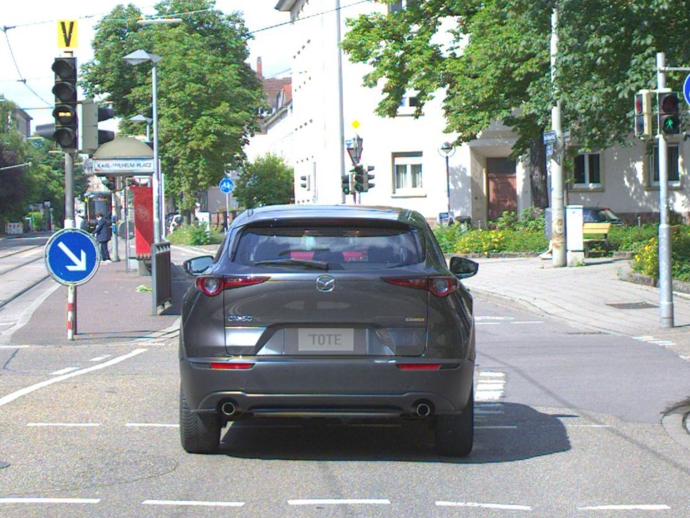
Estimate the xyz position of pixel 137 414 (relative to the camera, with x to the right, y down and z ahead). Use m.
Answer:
(-1.50, 1.12, 15.83)

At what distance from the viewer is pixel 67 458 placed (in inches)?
507

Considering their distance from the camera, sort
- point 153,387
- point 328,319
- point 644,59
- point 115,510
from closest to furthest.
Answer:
point 115,510
point 328,319
point 153,387
point 644,59

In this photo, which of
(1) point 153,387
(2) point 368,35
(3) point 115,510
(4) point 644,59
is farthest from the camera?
(2) point 368,35

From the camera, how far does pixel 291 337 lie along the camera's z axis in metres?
12.3

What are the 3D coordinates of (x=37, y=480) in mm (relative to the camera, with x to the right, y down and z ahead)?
(-1670, 1196, 11876)

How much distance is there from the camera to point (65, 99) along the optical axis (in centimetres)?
2564

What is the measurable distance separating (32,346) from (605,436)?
444 inches

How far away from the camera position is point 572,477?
12.3m

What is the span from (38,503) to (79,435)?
323 centimetres

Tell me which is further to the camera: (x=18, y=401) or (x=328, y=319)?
(x=18, y=401)

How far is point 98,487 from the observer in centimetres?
1167

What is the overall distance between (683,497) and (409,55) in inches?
2464

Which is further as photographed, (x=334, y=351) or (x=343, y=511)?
(x=334, y=351)

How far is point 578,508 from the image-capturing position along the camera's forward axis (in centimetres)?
1117

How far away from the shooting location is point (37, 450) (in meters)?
13.3

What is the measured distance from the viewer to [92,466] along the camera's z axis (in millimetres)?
12504

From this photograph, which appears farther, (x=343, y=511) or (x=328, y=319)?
(x=328, y=319)

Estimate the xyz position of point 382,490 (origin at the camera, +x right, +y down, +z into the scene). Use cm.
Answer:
(20, 124, 1175)

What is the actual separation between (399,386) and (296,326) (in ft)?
2.21

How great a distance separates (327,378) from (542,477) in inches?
53.0

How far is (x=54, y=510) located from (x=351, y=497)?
5.30ft

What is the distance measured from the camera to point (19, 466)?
12.6 metres
